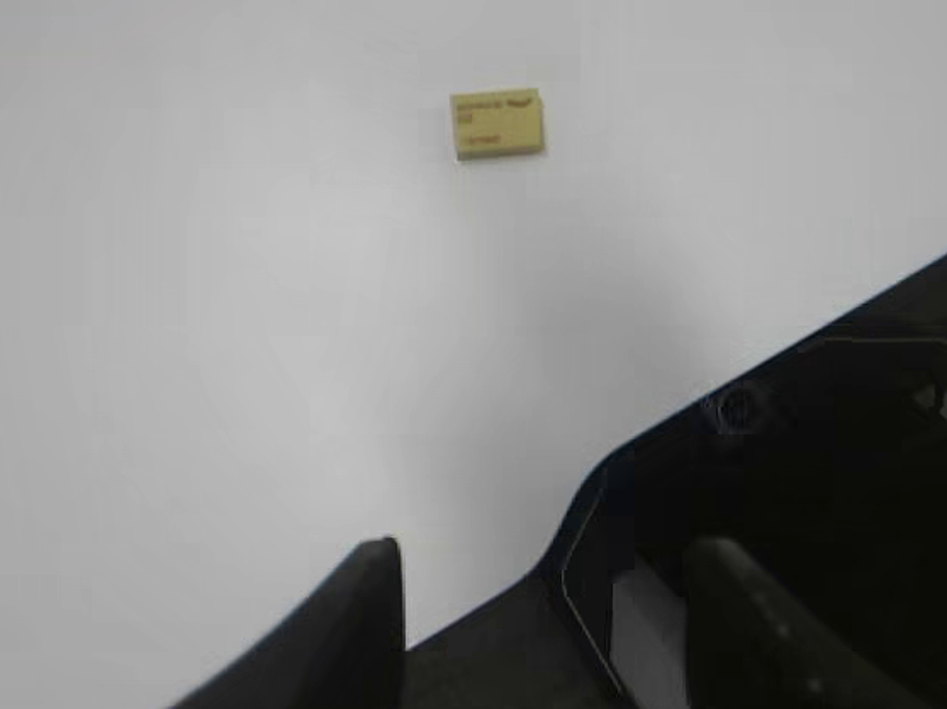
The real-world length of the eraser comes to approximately 33 millimetres.
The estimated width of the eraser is 23 millimetres.
